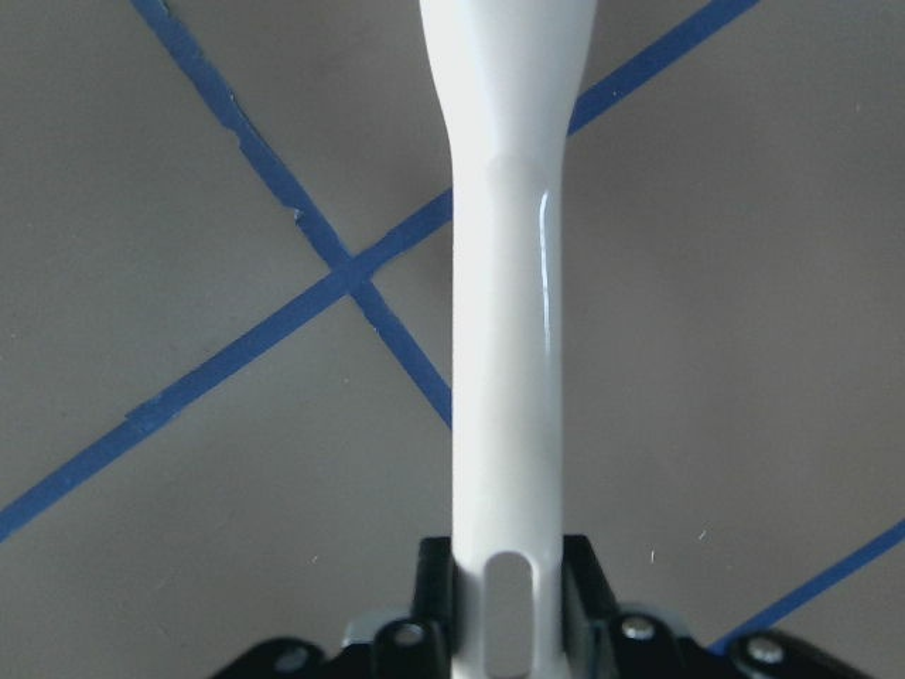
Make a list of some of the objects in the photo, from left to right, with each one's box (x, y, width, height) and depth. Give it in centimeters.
1. blue tape: [0, 273, 346, 270], 25.3 cm
2. blue tape: [568, 0, 191, 134], 24.0 cm
3. blue tape: [710, 519, 195, 135], 31.1 cm

